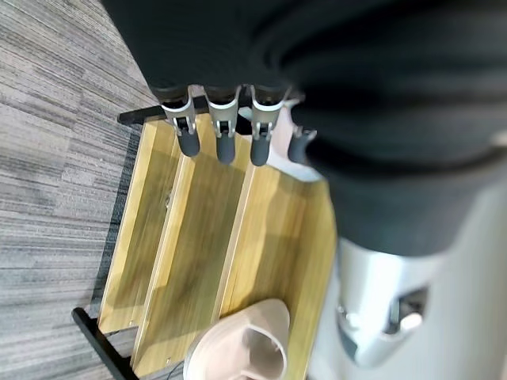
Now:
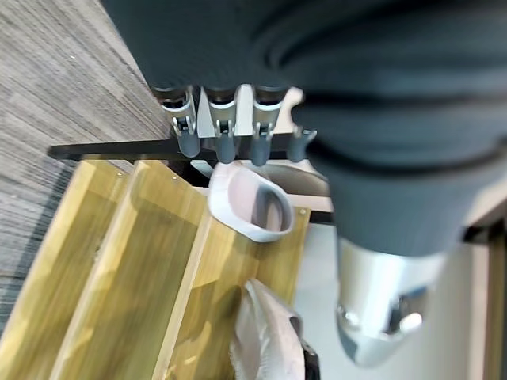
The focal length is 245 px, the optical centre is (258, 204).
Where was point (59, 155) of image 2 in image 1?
[128, 121]
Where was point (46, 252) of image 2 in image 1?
[131, 202]
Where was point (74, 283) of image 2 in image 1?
[154, 225]
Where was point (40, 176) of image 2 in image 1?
[116, 141]
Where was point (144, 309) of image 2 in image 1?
[208, 243]
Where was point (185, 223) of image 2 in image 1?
[236, 170]
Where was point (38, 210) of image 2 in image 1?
[119, 169]
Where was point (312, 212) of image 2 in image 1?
hidden
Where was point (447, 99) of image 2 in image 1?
on the gripper
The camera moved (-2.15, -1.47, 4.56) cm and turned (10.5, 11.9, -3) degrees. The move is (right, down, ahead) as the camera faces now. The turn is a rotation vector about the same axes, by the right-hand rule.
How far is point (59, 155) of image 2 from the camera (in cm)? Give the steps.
In image 1: (128, 121)
Lens distortion: small
Without the rotation = (128, 121) rotated by (-10.5, -11.9, 3) degrees = (67, 152)
Parallax in x = 67 - 59 = 8 px, too small to triangulate
Estimated depth ≈ 50.9 cm
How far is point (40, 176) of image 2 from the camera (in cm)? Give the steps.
In image 1: (116, 141)
Lens distortion: small
Without the rotation = (116, 141) rotated by (-10.5, -11.9, 3) degrees = (48, 172)
Parallax in x = 48 - 40 = 8 px, too small to triangulate
Estimated depth ≈ 52.0 cm
